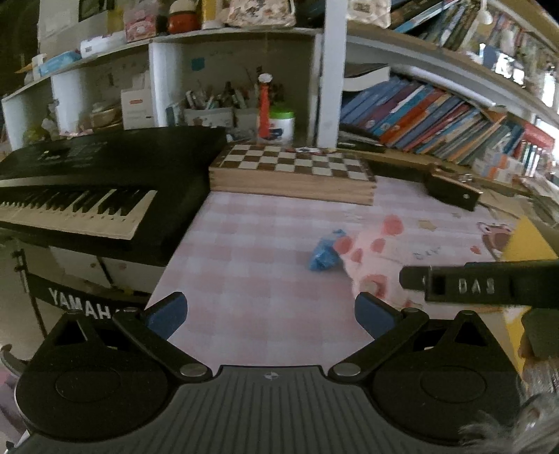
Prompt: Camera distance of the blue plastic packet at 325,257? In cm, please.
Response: Approx. 29 centimeters

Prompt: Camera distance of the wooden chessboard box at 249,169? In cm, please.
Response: Approx. 42 centimeters

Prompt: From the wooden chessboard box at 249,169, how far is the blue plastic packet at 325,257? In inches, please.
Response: Approx. 8 inches

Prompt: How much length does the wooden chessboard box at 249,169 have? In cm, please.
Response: Approx. 28 centimeters

